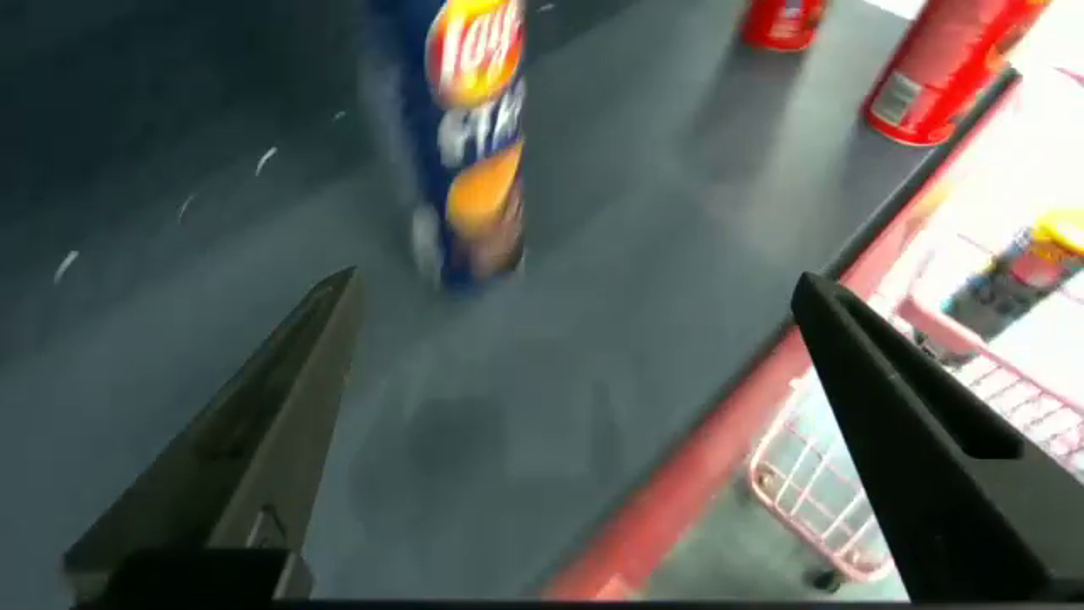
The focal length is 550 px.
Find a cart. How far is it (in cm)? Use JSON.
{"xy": [803, 476], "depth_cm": 113.7}
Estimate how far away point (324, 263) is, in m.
0.352
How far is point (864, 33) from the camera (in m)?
0.483
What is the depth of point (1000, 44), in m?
0.342
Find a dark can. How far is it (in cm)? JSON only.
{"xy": [442, 44], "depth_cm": 20.1}
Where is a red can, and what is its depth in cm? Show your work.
Location: (781, 36)
Edge pixels: (744, 25), (818, 25)
Span in pixels = 818 − 744 = 74 px
Physical span ≈ 5.9 cm
Depth = focal length × physical span ÷ span in pixels = 550 × 5.9 ÷ 74 = 43.9 cm
